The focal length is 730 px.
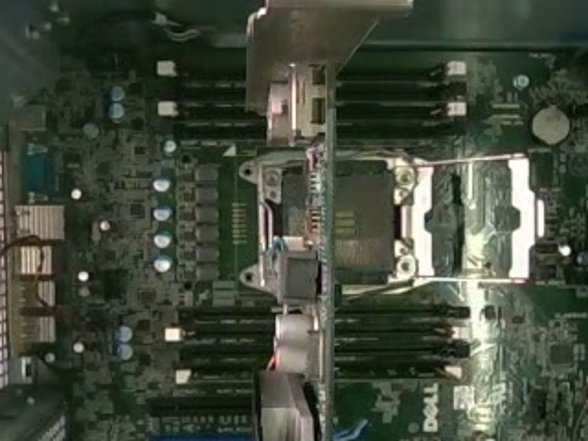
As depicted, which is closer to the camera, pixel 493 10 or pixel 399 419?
pixel 493 10

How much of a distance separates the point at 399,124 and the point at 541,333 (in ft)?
0.446

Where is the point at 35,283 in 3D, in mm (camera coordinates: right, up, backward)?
(-129, -32, -355)

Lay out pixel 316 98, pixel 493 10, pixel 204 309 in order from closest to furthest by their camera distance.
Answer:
1. pixel 316 98
2. pixel 493 10
3. pixel 204 309

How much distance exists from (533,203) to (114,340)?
219 millimetres

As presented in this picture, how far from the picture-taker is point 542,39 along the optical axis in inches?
14.92

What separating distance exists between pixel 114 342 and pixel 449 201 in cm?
19.2

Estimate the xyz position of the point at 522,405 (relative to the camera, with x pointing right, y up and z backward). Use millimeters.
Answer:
(123, -100, -390)

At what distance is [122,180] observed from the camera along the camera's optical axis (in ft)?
1.237

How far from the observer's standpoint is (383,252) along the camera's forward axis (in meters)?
0.384

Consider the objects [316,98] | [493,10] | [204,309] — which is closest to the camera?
[316,98]

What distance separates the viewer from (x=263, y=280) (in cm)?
37.7

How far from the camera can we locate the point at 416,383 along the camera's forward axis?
1.261 ft

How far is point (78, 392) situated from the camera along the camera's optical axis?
37.2cm

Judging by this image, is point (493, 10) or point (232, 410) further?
point (232, 410)

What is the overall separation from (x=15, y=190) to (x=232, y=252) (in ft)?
0.371

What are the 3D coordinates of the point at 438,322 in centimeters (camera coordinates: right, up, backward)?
(7.6, -5.5, -38.5)

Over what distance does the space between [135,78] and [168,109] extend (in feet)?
0.106

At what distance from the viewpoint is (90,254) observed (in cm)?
37.4

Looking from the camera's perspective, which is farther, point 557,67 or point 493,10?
point 557,67

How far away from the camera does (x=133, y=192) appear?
37.7 cm

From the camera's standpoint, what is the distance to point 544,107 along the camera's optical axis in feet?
1.299

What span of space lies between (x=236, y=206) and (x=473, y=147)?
130 millimetres
